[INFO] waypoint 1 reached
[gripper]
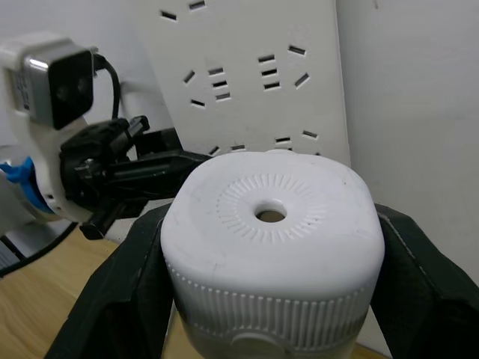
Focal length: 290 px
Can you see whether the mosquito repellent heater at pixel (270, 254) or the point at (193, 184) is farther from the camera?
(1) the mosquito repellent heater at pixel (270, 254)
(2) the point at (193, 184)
(2)
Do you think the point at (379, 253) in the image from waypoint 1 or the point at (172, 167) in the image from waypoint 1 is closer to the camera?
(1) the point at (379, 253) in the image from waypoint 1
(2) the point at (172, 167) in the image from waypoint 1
(1)
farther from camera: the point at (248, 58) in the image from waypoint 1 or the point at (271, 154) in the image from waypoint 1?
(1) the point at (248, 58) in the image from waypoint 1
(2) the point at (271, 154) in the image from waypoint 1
(1)
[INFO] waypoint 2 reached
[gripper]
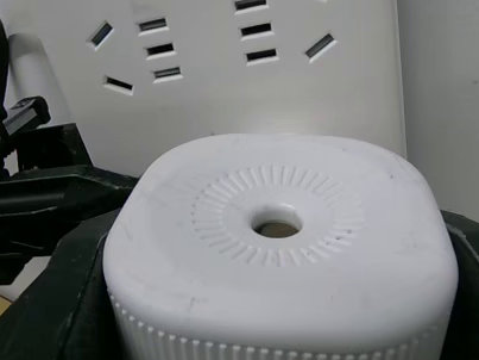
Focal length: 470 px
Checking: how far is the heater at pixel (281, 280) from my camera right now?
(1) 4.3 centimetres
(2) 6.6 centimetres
(2)
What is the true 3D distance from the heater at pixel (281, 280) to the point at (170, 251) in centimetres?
1.7 centimetres
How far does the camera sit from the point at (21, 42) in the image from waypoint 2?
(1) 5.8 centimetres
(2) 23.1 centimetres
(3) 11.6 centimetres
(2)
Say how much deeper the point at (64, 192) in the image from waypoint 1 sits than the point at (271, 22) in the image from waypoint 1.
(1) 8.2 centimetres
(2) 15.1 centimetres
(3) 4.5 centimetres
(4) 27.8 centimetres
(3)
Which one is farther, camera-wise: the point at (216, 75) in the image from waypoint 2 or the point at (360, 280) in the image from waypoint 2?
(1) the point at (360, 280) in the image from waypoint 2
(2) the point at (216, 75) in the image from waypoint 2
(2)
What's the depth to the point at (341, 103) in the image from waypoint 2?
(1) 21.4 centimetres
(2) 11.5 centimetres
(2)
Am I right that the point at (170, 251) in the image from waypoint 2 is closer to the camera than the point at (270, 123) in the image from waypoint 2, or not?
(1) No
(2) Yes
(2)
